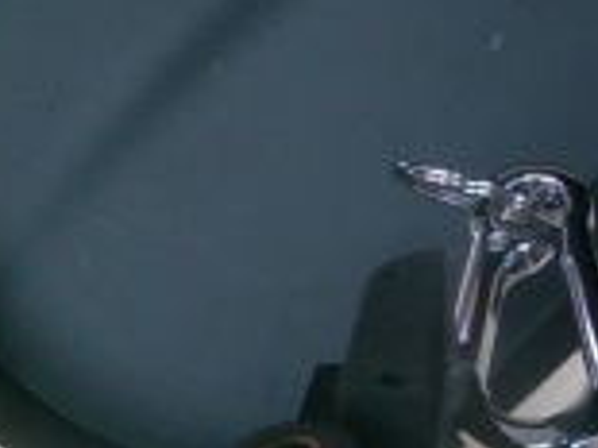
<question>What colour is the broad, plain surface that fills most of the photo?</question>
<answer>Dark blue-grey</answer>
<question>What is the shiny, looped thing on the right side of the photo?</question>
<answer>A metal clip or snap hook</answer>
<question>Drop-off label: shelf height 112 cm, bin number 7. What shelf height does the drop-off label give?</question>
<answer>The label gives a shelf height of 112 cm.</answer>
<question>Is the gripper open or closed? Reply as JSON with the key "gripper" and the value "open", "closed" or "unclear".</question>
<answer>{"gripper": "unclear"}</answer>
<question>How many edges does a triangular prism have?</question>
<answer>A triangular prism has nine edges.</answer>
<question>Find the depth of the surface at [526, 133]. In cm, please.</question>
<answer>~19.7 cm.</answer>
